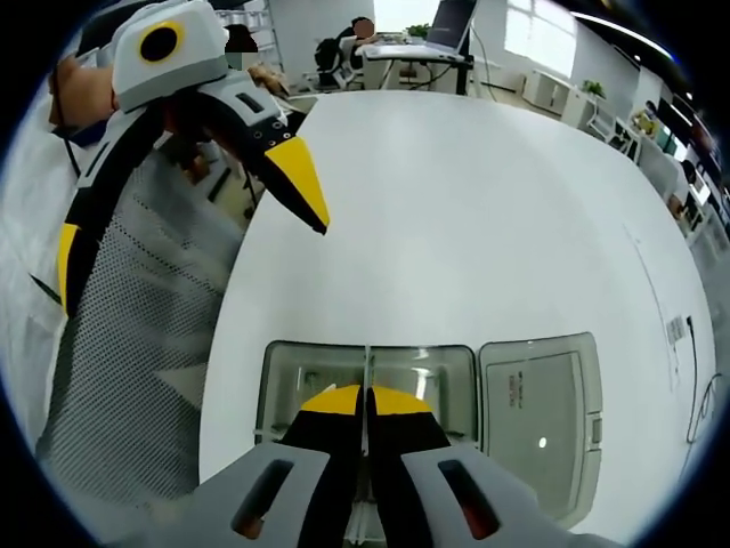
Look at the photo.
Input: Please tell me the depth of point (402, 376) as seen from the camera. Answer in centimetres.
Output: The depth is 15.6 cm.
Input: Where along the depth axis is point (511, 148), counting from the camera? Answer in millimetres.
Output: Around 312 mm.
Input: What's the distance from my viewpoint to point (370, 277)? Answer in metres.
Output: Maybe 0.200 m.
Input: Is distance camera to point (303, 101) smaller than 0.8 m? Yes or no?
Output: No.
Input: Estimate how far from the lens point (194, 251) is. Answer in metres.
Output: Estimated at 0.195 m.
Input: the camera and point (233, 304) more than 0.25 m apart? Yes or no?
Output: No.
